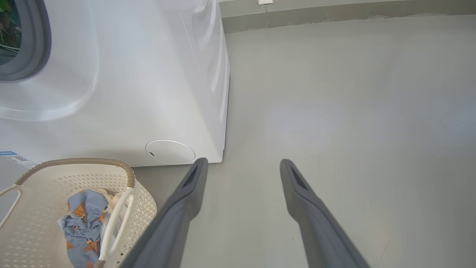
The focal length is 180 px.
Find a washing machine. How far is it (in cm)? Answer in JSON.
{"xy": [123, 92], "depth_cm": 26.9}
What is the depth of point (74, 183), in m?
0.41
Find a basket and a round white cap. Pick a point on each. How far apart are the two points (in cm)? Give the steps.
Basket: pixel (141, 208), depth ~ 33.3 cm
Round white cap: pixel (170, 152), depth ~ 41.3 cm
Gap across the image ~ 10.1 cm
Depth gap = 41.3 - 33.3 = 8.0 cm
Distance = sqrt(gap across the image**2 + depth gap**2) = sqrt(10.1**2 + 8.0**2) = 12.9 cm
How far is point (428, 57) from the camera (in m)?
0.59
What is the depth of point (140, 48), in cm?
21.4
